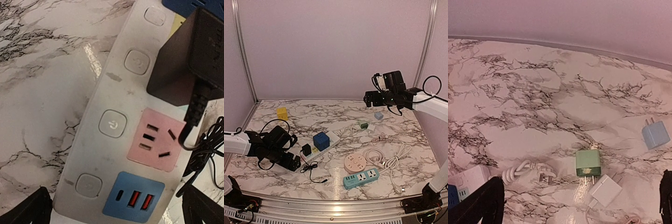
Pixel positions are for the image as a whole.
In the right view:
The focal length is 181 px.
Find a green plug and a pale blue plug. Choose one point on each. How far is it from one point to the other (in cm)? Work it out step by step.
Green plug: at (588, 164), depth ≈ 28.6 cm
Pale blue plug: at (656, 134), depth ≈ 30.3 cm
Difference across the image ≈ 13.1 cm
Depth difference = 30.3 − 28.6 = 1.7 cm
Total distance = √(difference across the image² + depth difference²) = √(13.1² + 1.7²) = 13.2 cm
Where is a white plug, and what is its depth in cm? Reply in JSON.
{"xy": [605, 190], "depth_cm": 26.2}
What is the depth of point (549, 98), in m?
0.386
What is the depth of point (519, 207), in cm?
27.5
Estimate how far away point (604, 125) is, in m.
0.348
